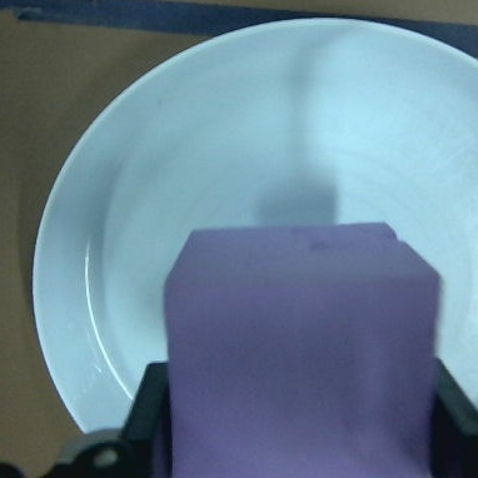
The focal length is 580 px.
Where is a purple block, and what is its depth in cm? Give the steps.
Position in the image: (300, 328)
Edge pixels: (169, 350), (433, 350)
Span in pixels = 433 - 169 = 264 px
True span ~ 6.0 cm
Depth = focal length * true span / span in pixels = 580 * 6.0 / 264 = 13.2 cm
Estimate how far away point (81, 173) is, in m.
0.200
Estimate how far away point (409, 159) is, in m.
0.203
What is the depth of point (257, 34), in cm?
18.8
